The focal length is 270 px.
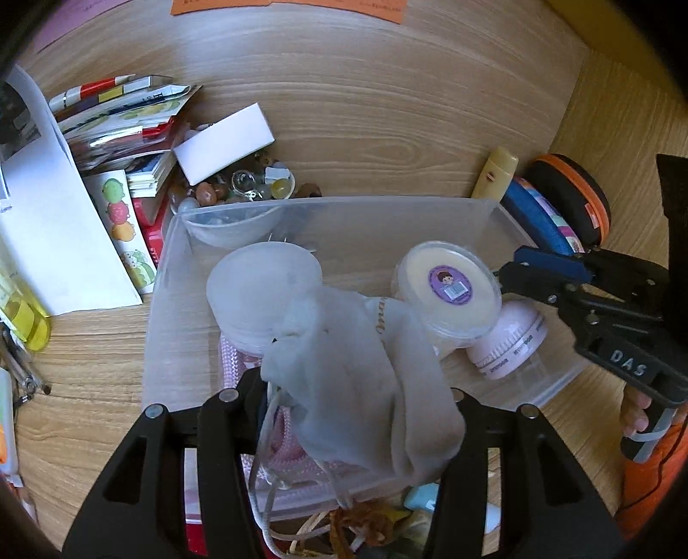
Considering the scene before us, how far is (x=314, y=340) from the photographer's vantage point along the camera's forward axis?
78 mm

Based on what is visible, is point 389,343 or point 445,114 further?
point 445,114

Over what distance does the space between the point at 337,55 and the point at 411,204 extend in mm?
160

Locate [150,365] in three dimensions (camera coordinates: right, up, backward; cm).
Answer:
(-7.7, -3.5, -8.1)

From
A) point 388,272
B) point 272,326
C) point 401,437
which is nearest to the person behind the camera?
point 401,437

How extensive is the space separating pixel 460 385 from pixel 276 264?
152mm

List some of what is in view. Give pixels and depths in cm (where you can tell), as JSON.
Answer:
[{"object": "purple label", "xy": [449, 286], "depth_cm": 14.1}, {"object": "clear plastic bin", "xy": [358, 233]}, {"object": "white box", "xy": [224, 148], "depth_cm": 15.8}, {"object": "grey-white cloth pouch", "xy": [366, 370], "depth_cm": 7.4}, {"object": "pink jar", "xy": [508, 340], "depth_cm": 12.9}, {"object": "frosted round lid", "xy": [262, 293], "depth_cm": 13.1}]

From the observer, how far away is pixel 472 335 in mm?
126

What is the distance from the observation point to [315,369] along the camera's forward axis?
2.79 inches

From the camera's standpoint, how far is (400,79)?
20.8 cm

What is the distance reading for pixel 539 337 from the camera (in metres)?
0.125

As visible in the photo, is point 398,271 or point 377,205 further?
point 377,205

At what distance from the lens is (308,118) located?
0.223m

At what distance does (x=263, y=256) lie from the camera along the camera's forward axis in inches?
5.75

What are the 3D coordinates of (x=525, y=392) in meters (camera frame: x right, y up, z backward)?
(0.152, -0.096, -0.166)

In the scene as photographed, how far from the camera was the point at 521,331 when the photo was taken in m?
0.129

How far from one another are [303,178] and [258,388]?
0.243 metres

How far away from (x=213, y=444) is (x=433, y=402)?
61 millimetres
